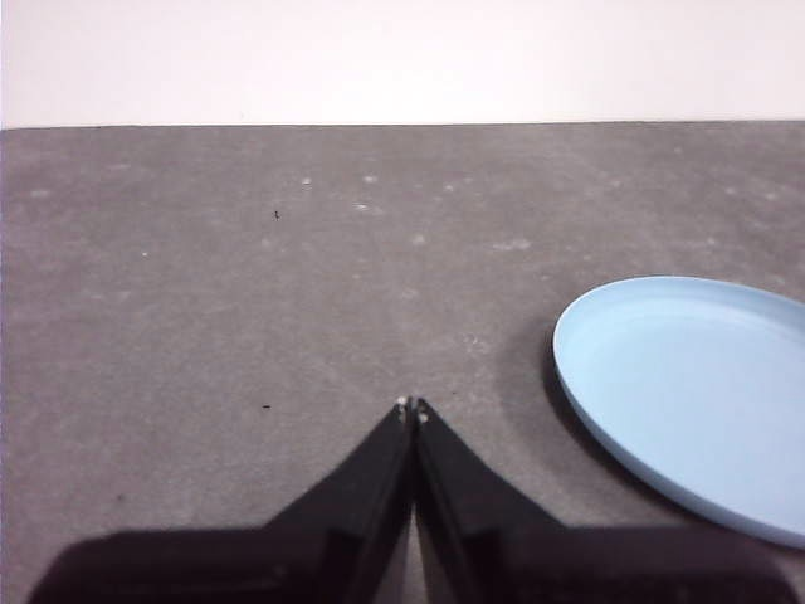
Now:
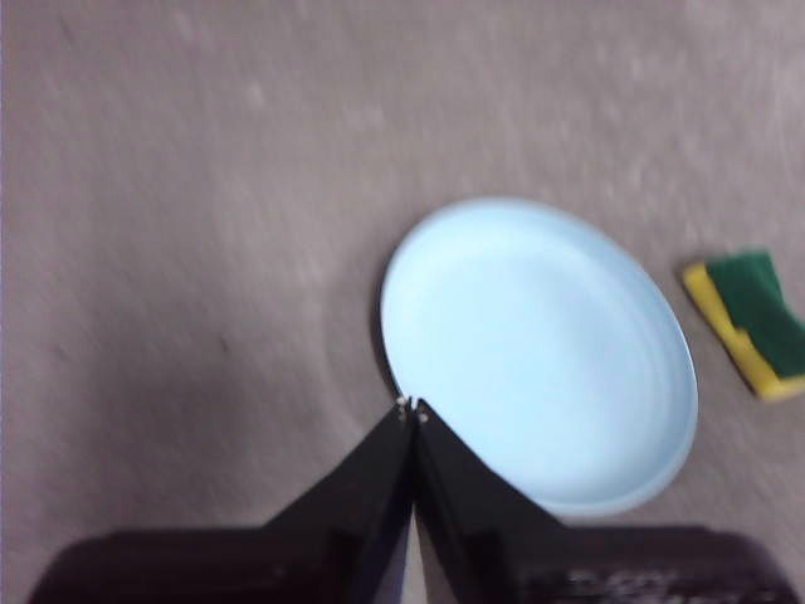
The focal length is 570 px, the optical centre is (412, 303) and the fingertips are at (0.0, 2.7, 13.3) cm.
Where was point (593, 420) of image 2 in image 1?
out of view
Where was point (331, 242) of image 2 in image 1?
[496, 327]
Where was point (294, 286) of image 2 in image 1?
[466, 359]
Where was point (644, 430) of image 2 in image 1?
out of view
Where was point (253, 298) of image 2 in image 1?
[429, 368]
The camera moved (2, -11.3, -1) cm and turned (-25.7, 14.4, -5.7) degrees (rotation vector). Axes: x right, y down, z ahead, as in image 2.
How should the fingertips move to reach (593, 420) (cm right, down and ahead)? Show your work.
Same point in image 1: out of view, so can't triangulate
Depth by eye ≈ 34.3 cm
Right of the camera = (x - centre x) × depth / focal length = (593 - 412) × 34.3 / 570 = 10.9 cm
Down from the camera = (y - centre y) × depth / focal length = (420 - 303) × 34.3 / 570 = 7.0 cm
From the fingertips = (right, down, depth) - fingertips = (10.9, 7.0, 34.3) - (0.0, 2.7, 13.3) = (10.9, 4.3, 21.0) cm
Between the fingers? no
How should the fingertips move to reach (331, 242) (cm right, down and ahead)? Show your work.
Same point in image 1: (496, 327)
Lens distortion: small
Without the rotation = (496, 327) rotated by (25.7, -14.4, 5.7) degrees = (361, 59)
Parallax in y = 59 - 242 = -183 px
Pixels from centre = 59 - 303 = -244 px
Depth = (focal length × move down - pixels from centre × move ahead) / parallax = (570 × (-11.3) - (-244) × (-1)) / (-183) = (-6441 - 244) / (-183) = -6685 / (-183) = 36.5 cm
Right of the camera = (x - centre x) × depth / focal length = (331 - 412) × 36.5 / 570 = -5.2 cm
Down from the camera = (y - centre y) × depth / focal length = (242 - 303) × 36.5 / 570 = -3.9 cm
From the fingertips = (right, down, depth) - fingertips = (-5.2, -3.9, 36.5) - (0.0, 2.7, 13.3) = (-5.2, -6.6, 23.2) cm
Between the fingers? no
